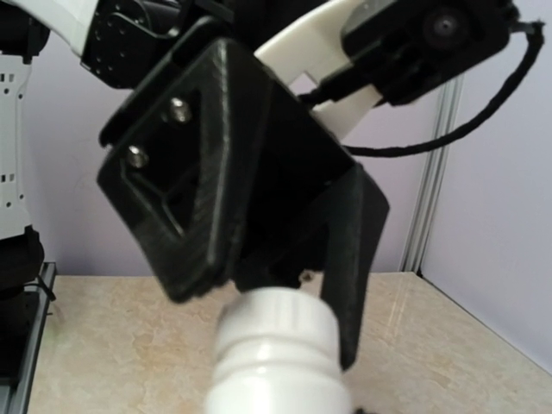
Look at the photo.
Of the point at column 497, row 216 and the point at column 41, row 247, the one in front from the camera's view is the point at column 41, row 247.
Of the point at column 301, row 387 and the point at column 158, row 116, the one farther from the camera is the point at column 158, row 116.
From the camera, the point at column 12, row 180 is more distant than the point at column 383, row 52 by 11.0 inches.
The point at column 288, row 271 is at a depth of 6.5 inches.
The Euclidean distance from the point at column 41, row 247 to the point at column 301, row 387 measures 19.1 inches.
As the crow flies, the point at column 158, row 116 to the point at column 288, row 271 is 2.9 inches.
